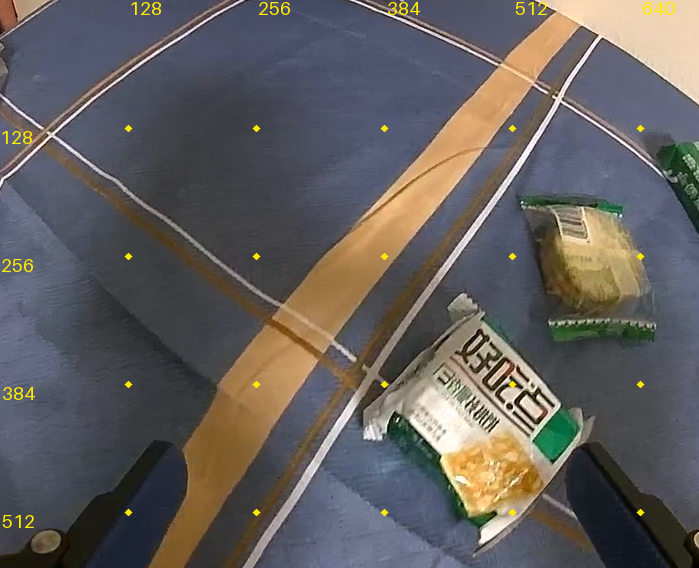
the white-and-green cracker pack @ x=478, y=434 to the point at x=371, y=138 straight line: 15.9cm
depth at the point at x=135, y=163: 21.4cm
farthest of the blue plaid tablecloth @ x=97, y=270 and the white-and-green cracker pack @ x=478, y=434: the blue plaid tablecloth
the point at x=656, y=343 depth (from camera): 19.1cm
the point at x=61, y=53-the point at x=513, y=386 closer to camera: the point at x=513, y=386
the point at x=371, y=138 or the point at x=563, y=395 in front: the point at x=563, y=395
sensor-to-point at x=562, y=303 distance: 19.4cm
